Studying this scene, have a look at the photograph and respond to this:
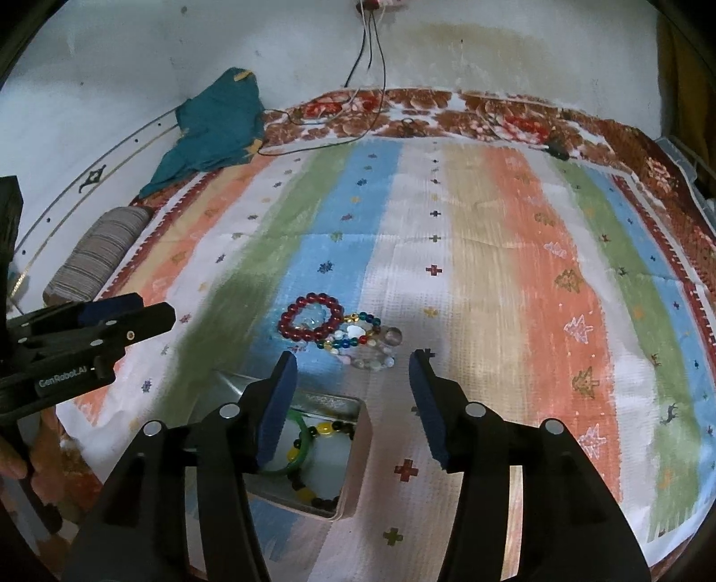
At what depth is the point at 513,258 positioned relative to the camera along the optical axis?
0.324 metres

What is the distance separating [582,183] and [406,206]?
0.445 metres

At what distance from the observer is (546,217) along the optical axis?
37.0 cm

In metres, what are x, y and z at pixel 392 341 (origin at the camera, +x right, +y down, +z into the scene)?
(0.036, 0.050, 0.281)

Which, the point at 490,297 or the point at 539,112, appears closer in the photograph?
the point at 490,297

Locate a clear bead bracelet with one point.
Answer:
(373, 360)

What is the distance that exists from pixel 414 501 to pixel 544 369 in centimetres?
18.1

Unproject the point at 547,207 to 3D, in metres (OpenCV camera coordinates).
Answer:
(0.335, -0.150, 0.386)

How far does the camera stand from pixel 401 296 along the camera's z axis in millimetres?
315

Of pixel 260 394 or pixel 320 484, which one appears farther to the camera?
pixel 320 484

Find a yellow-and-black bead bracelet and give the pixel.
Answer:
(322, 432)

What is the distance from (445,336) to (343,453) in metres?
0.155

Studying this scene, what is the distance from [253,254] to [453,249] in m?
0.298

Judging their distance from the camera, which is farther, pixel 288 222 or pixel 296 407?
pixel 288 222

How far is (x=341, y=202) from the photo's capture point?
469 millimetres

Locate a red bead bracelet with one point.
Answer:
[310, 323]

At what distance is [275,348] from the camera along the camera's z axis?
298mm

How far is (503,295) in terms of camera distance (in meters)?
0.292

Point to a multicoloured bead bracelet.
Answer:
(353,336)

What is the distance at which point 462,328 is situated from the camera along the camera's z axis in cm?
27.7

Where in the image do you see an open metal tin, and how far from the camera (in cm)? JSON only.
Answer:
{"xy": [358, 452], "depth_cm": 17.0}

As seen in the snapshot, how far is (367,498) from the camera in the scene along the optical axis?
0.178 m
